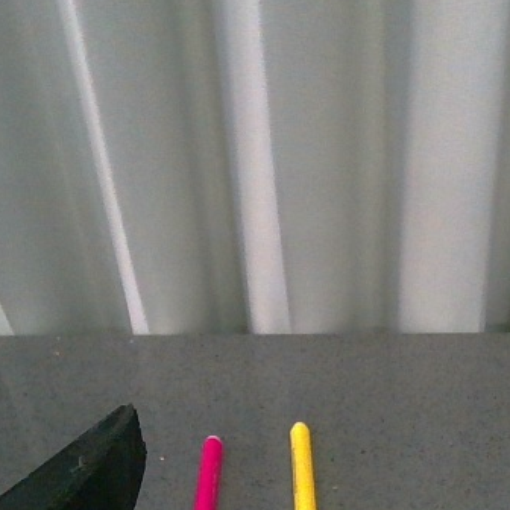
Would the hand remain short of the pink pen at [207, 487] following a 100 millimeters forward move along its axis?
yes
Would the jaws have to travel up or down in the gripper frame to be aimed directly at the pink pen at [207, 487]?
down
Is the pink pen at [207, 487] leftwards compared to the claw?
yes
